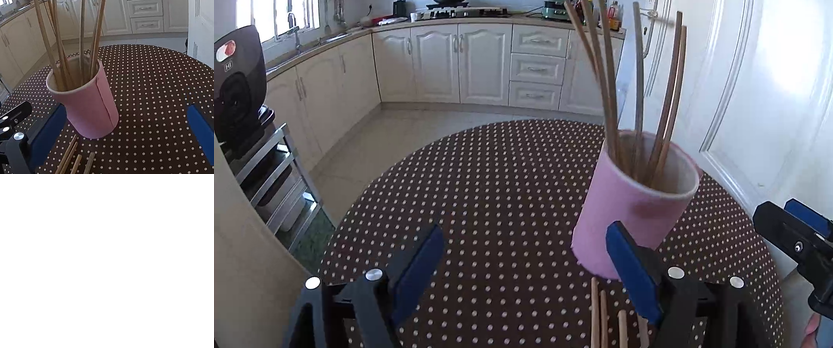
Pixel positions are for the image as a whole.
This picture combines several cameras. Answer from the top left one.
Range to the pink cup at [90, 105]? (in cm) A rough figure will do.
Maybe 18 cm.
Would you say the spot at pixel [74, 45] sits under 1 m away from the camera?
no
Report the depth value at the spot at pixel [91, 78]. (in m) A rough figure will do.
Its depth is about 0.21 m.
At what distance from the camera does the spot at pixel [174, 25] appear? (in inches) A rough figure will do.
Maybe 60 in.
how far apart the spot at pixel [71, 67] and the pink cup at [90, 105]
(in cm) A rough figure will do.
Around 7 cm, point to point.
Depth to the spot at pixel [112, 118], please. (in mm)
I'd estimate 224 mm.
